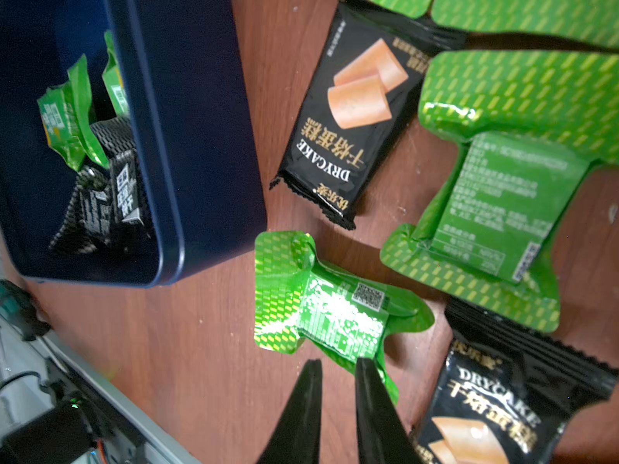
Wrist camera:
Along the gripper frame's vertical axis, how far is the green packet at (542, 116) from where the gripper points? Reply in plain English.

Viewed through the wrist-mounted camera, the green packet at (542, 116) is displaced vertically from the gripper's boresight by 3.2 in up.

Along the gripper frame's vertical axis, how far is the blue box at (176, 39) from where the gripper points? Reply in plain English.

Viewed through the wrist-mounted camera, the blue box is displaced vertically from the gripper's boresight by 4.2 in up.

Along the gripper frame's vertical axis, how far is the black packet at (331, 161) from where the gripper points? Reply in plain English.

Viewed through the wrist-mounted camera, the black packet at (331, 161) is displaced vertically from the gripper's boresight by 2.5 in up.

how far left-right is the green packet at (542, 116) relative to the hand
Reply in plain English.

The lateral shift required before the jaws line up with the green packet at (542, 116) is 2.3 in to the right.

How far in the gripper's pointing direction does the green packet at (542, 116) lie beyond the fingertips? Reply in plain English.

To be level with the green packet at (542, 116), the gripper must still advance 0.8 in.

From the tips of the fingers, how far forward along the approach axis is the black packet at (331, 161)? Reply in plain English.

For the fingertips to be even with the black packet at (331, 161), the arm must advance 1.8 in.

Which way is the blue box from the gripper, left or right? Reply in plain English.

For alignment with the blue box, the direction of travel is left.

